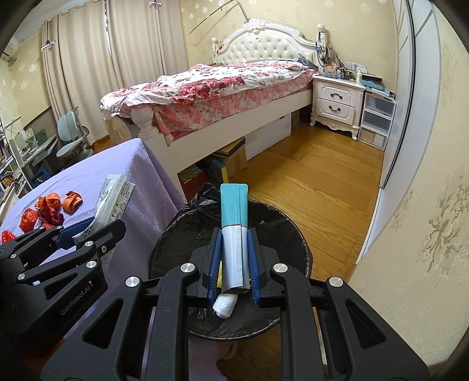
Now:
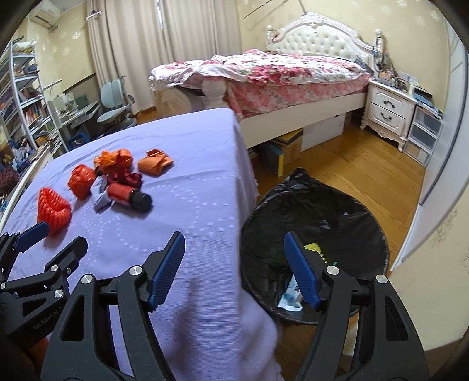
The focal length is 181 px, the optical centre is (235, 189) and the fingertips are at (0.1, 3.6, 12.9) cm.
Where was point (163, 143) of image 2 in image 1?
[82, 183]
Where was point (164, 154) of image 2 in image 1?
[76, 194]
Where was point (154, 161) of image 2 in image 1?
[69, 202]
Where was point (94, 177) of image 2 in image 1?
[36, 218]
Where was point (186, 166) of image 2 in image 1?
[89, 203]
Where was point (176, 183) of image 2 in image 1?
[80, 219]
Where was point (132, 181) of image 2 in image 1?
[55, 220]
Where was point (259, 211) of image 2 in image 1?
[170, 232]
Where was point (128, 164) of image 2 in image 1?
[56, 205]
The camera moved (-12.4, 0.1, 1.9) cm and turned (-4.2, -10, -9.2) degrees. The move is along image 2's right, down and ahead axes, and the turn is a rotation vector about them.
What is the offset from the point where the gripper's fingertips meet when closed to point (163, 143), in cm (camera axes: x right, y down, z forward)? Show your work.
Same point in image 1: (82, 183)
Lens distortion: too large to triangulate
Estimated depth ≈ 29.6 cm
Right of the camera ≈ -12.7 cm
Down from the camera ≈ -8.1 cm
From the fingertips = (right, down, depth) - fingertips = (-12.7, -8.1, 29.6) - (0.1, 3.6, 12.9) = (-12.8, -11.7, 16.7) cm
Between the fingers? no
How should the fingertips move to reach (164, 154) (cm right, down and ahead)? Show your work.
Same point in image 1: (76, 194)
Lens distortion: too large to triangulate
Estimated depth ≈ 23.1 cm
Right of the camera ≈ -9.6 cm
Down from the camera ≈ -4.8 cm
From the fingertips = (right, down, depth) - fingertips = (-9.6, -4.8, 23.1) - (0.1, 3.6, 12.9) = (-9.7, -8.4, 10.2) cm
Between the fingers? no
